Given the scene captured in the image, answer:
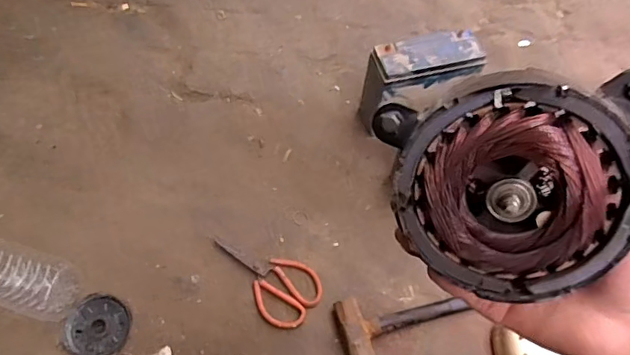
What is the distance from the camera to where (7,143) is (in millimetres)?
926

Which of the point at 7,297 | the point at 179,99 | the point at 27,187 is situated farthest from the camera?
the point at 179,99

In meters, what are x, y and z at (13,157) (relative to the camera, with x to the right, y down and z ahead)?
(-0.581, -0.040, 0.913)

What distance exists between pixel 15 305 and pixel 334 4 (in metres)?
0.862

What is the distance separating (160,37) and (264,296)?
620 mm

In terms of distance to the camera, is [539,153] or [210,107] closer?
[539,153]

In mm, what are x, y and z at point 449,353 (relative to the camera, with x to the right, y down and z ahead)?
(205, 272, 789)

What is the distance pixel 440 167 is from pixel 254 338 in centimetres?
60.5

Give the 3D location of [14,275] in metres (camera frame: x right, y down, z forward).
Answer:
(-0.466, 0.151, 0.730)

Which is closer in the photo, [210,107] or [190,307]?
[190,307]

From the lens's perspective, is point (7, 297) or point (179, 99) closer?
point (7, 297)

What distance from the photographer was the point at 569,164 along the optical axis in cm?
24.2

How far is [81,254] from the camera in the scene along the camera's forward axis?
82.4 centimetres

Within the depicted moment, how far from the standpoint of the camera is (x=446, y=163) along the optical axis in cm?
25.8

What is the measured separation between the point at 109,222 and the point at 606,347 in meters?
0.778

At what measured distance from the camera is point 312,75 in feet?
3.430

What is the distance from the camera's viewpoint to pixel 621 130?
23.1 cm

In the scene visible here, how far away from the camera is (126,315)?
78.0cm

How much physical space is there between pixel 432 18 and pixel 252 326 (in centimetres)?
76.3

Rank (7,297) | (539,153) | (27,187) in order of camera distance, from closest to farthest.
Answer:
(539,153), (7,297), (27,187)

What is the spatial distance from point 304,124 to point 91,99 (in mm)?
434

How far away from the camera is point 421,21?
3.692 feet

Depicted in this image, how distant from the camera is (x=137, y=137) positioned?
94.9cm
